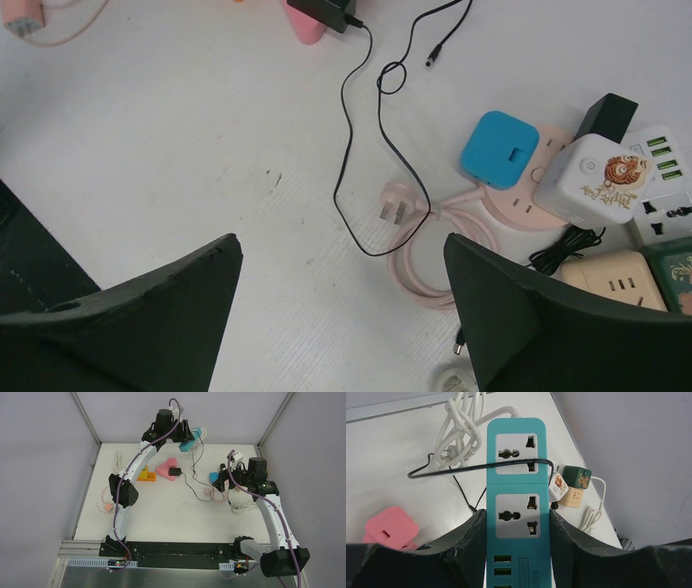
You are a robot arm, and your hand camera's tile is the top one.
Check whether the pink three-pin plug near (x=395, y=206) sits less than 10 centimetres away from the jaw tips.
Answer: No
